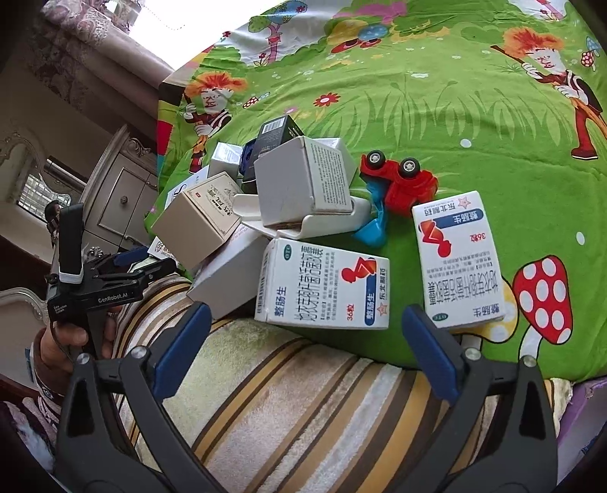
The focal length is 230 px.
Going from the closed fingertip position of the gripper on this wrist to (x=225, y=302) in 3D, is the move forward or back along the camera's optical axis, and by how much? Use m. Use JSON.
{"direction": "forward", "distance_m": 0.034}

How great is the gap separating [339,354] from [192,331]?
95 mm

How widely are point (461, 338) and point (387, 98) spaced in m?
0.238

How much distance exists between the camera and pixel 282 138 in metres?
0.213

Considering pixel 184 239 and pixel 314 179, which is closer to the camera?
pixel 314 179

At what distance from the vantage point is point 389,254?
0.155m

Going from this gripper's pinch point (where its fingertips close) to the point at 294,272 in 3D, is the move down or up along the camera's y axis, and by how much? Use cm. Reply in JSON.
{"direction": "up", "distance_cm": 1.9}

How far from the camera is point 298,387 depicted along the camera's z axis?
0.108m

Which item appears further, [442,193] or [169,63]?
[169,63]

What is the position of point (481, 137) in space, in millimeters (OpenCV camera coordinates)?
(147, -82, 143)

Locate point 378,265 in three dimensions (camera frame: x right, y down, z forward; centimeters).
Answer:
(4.0, 1.6, 12.5)

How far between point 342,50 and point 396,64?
0.473 feet

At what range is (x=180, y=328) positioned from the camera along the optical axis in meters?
0.082

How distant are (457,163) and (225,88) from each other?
45.1cm

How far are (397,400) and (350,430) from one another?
0.029 metres

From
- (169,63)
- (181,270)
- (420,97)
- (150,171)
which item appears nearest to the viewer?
(420,97)

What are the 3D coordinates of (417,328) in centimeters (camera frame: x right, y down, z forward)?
(4.8, 4.1, 8.9)

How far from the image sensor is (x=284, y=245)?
0.110 m

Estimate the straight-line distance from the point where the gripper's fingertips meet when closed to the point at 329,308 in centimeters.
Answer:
2.3

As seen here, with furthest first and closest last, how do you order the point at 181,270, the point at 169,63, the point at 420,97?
the point at 169,63, the point at 181,270, the point at 420,97

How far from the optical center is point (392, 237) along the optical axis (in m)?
0.158

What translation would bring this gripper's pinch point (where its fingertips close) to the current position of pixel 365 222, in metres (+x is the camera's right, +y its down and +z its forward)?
(0.038, -0.046, 0.027)

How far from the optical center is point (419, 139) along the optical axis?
0.176 meters

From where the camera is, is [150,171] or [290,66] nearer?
[290,66]

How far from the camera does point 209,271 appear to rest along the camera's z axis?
0.521 ft

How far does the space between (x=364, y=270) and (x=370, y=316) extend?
2.4cm

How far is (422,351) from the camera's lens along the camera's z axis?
0.081 meters
